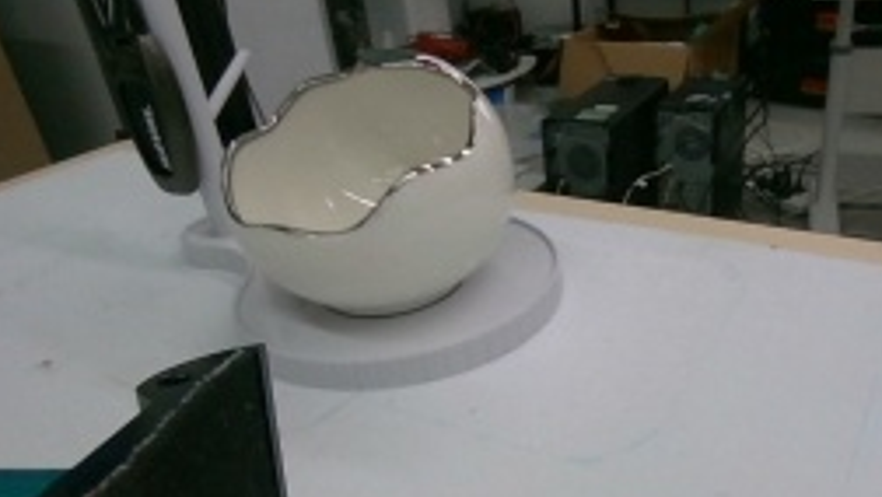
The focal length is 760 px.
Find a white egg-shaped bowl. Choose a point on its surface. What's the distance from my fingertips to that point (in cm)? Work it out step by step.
Where the fingertips would meet: at (619, 386), depth ≈ 11.2 cm
White egg-shaped bowl: at (386, 145), depth ≈ 39.7 cm
Forward = object depth - fingertip depth = 39.7 - 11.2 = 28.5 cm
Right of the fingertips ≈ -9.9 cm
Down from the fingertips ≈ -10.9 cm
Straight-line distance = √(forward² + right² + down²) = √(28.5² + (-9.9)² + (-10.9)²) = 32.1 cm
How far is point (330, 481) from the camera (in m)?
0.287
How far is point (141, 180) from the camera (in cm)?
61.2
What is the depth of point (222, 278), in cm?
44.2
